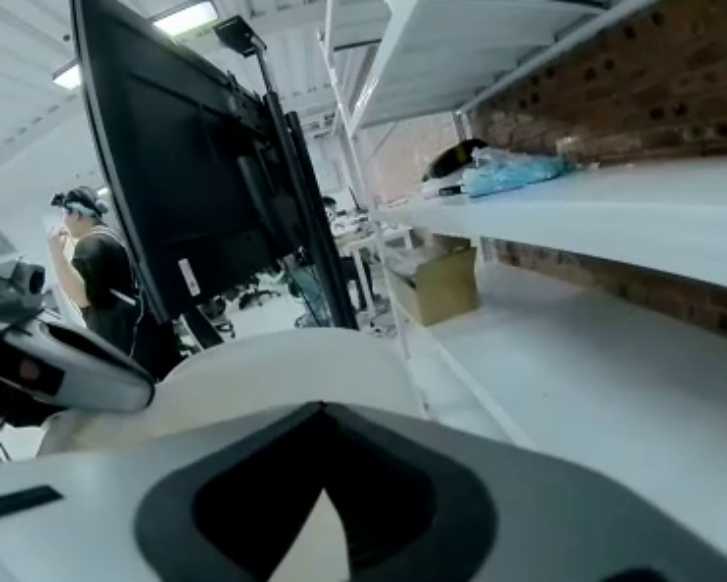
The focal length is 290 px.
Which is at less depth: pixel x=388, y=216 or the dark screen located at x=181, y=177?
the dark screen located at x=181, y=177

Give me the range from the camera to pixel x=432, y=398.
130.3 cm

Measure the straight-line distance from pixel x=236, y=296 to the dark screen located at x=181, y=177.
393.5 cm

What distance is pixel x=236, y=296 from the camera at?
407.8 cm

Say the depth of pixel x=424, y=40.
53.8 cm

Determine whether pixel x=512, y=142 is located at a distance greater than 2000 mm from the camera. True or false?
false

